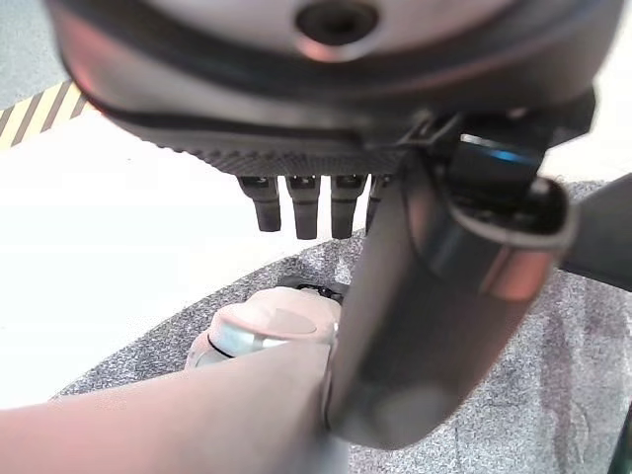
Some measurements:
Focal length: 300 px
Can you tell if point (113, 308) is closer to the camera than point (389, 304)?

No

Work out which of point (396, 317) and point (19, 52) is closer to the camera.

Point (396, 317)

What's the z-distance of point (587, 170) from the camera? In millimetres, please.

Around 560 mm

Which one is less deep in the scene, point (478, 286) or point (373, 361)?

Point (478, 286)

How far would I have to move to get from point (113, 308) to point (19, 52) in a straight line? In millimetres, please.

Around 498 mm

